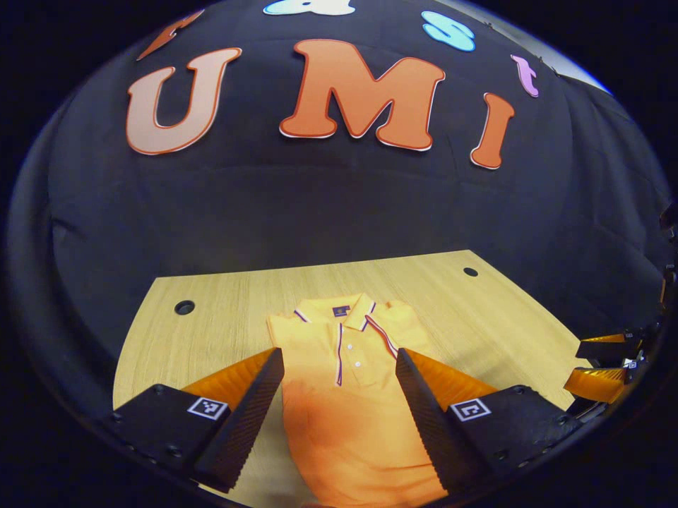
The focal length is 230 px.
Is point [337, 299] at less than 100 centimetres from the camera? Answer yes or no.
yes
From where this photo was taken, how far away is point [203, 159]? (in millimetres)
392 millimetres
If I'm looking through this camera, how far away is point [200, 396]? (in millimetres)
65 millimetres
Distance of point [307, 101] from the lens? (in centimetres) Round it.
37 centimetres
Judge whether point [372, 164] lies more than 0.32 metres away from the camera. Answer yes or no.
yes
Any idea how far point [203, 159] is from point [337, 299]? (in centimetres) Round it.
48 centimetres
